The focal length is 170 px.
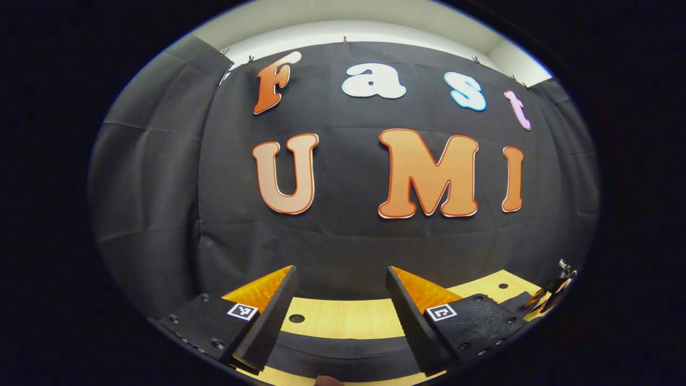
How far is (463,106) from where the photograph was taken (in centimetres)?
15.6

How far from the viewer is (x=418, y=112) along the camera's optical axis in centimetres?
16.9

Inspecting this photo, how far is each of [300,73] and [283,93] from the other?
0.05 m

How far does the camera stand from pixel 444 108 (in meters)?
0.16

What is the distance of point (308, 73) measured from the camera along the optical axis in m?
0.18

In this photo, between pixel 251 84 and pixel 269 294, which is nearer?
pixel 269 294

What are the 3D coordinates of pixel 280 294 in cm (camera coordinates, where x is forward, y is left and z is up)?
(9.0, 4.0, -7.3)

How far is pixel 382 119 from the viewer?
0.575 feet

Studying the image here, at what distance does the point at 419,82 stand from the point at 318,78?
0.14 metres

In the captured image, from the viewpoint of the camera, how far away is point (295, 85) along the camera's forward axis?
0.612ft

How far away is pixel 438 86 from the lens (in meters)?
0.16

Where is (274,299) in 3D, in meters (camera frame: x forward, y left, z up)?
(0.080, 0.041, -0.071)

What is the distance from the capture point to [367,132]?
17.9cm

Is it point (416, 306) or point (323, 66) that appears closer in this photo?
point (416, 306)

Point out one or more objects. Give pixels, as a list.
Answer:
- black cloth wall (161, 187)

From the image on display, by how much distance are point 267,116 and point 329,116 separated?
93 millimetres
